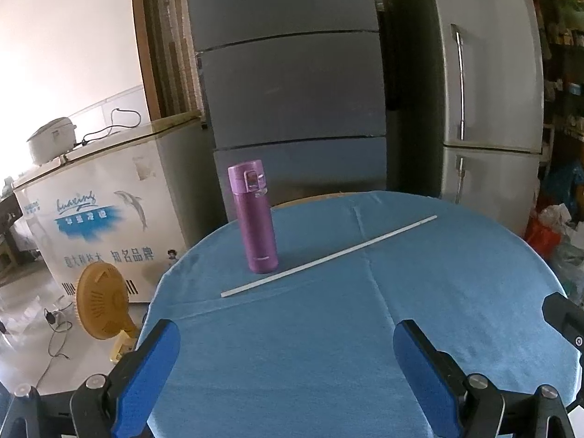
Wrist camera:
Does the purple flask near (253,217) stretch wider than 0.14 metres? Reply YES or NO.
NO
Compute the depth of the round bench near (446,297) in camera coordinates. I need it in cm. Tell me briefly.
Looking through the camera, the round bench near (446,297) is about 43.1 centimetres away.
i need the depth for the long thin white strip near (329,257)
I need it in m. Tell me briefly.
The range from the camera to the long thin white strip near (329,257) is 0.576 metres.
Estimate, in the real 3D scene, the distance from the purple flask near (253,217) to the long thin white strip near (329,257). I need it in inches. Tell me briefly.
Straight-line distance, the purple flask near (253,217) to the long thin white strip near (329,257): 7.1 inches.
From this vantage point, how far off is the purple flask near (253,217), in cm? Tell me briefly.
The purple flask near (253,217) sits 50.0 centimetres from the camera.
